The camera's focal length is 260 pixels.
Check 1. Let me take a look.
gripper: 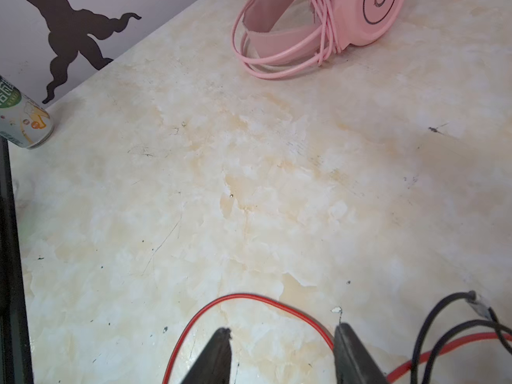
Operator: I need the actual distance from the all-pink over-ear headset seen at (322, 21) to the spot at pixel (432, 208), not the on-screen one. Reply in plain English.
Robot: The estimated distance from the spot at pixel (432, 208) to the all-pink over-ear headset seen at (322, 21) is 21.2 centimetres.
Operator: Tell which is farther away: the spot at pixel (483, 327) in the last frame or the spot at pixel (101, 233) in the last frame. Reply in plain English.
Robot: From the camera's viewpoint, the farther of the spot at pixel (483, 327) in the last frame and the spot at pixel (101, 233) in the last frame is the spot at pixel (101, 233) in the last frame.
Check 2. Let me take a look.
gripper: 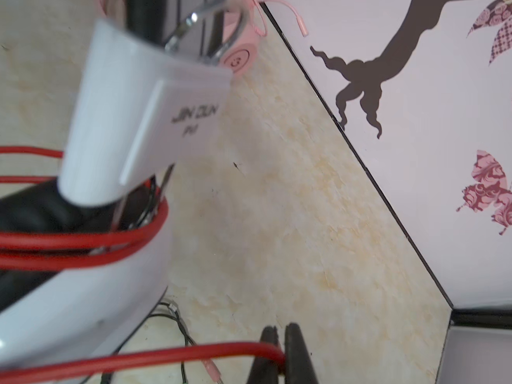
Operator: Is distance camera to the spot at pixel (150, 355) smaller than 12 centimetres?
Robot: yep
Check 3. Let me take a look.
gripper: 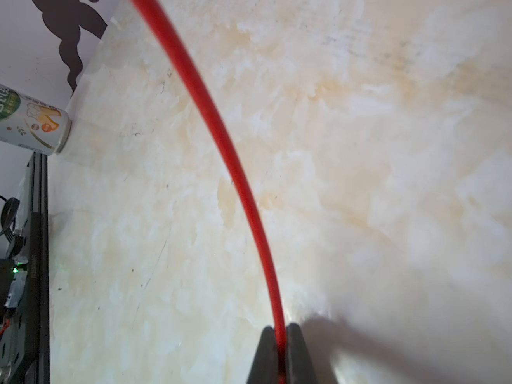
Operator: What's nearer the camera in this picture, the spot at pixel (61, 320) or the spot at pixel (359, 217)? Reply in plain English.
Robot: Between the spot at pixel (359, 217) and the spot at pixel (61, 320), the nearer to the camera turns out to be the spot at pixel (359, 217).
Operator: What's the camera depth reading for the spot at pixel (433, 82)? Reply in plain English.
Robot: The z-distance from the camera to the spot at pixel (433, 82) is 8.7 centimetres.
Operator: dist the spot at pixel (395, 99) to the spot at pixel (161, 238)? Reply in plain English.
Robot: In the real scene, the spot at pixel (395, 99) and the spot at pixel (161, 238) are separated by 15.3 centimetres, point to point.
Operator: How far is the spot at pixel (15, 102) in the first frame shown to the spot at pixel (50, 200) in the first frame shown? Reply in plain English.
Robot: The estimated distance from the spot at pixel (50, 200) in the first frame shown to the spot at pixel (15, 102) in the first frame shown is 15.8 centimetres.
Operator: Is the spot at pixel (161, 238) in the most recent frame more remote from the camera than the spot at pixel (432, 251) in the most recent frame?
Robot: yep
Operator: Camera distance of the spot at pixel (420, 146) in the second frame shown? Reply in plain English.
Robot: The z-distance from the camera to the spot at pixel (420, 146) in the second frame shown is 53.9 centimetres.
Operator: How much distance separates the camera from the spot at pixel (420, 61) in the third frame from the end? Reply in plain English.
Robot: The depth at the spot at pixel (420, 61) in the third frame from the end is 27.7 centimetres.
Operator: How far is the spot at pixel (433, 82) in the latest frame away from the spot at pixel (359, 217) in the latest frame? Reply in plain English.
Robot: The estimated distance from the spot at pixel (359, 217) in the latest frame to the spot at pixel (433, 82) in the latest frame is 5.2 centimetres.
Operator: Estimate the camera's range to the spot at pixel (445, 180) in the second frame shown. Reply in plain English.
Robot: The distance between the lens and the spot at pixel (445, 180) in the second frame shown is 53.8 centimetres.
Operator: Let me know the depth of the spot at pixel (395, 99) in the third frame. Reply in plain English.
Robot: The spot at pixel (395, 99) in the third frame appears at a camera distance of 9.5 centimetres.
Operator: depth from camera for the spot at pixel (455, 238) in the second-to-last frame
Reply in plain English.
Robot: The distance from the camera to the spot at pixel (455, 238) in the second-to-last frame is 57.9 centimetres.
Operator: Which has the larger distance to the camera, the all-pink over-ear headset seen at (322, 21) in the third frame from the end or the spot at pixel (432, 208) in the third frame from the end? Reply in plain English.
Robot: When the all-pink over-ear headset seen at (322, 21) in the third frame from the end and the spot at pixel (432, 208) in the third frame from the end are compared by camera distance, the farther is the all-pink over-ear headset seen at (322, 21) in the third frame from the end.
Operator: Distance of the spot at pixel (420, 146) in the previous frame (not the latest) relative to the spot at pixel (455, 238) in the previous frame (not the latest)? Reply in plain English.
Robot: Taking depth into account, the spot at pixel (455, 238) in the previous frame (not the latest) and the spot at pixel (420, 146) in the previous frame (not the latest) are 23.2 centimetres apart.
